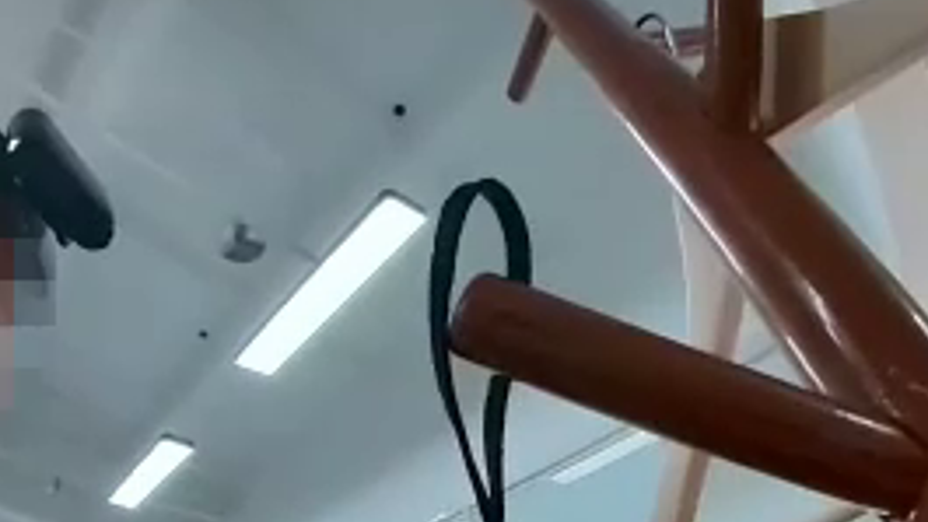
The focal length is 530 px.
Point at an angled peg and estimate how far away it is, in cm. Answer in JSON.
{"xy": [702, 404], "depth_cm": 8.7}
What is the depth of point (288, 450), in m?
4.058
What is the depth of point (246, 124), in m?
2.516
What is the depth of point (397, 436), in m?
3.764
